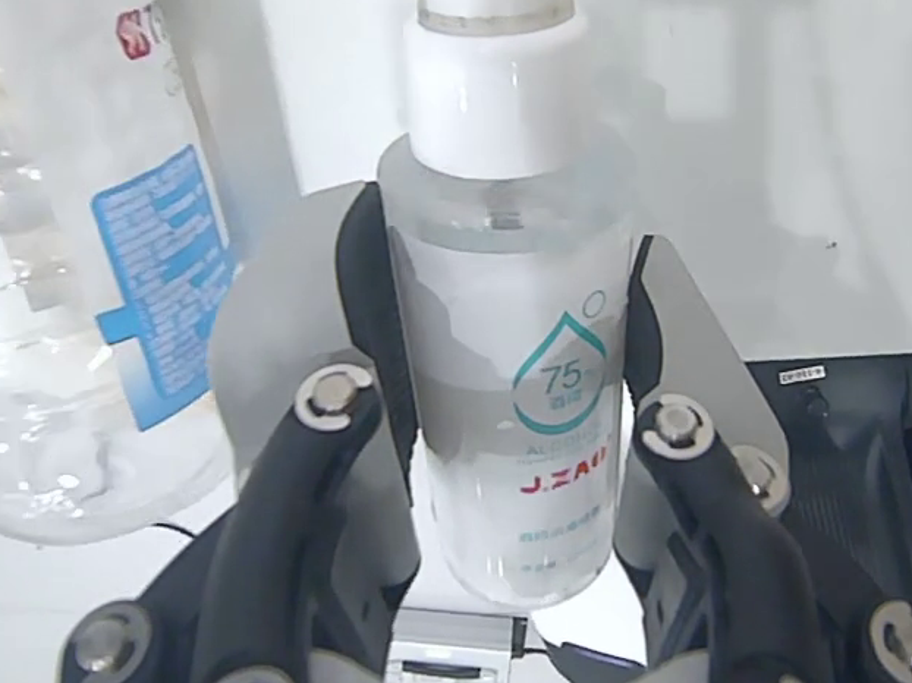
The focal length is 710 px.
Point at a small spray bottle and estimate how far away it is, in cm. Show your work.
Position in the image: (508, 182)
Endpoints: (386, 208), (629, 168)
Size in the image = √((629 - 386)² + (208 - 168)²) = 246 px
Physical size ≈ 3.8 cm
Depth = focal length · physical size / size in the image = 710 · 3.8 / 246 = 11.0 cm
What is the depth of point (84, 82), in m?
0.11
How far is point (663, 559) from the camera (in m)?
0.09
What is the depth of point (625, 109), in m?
0.15
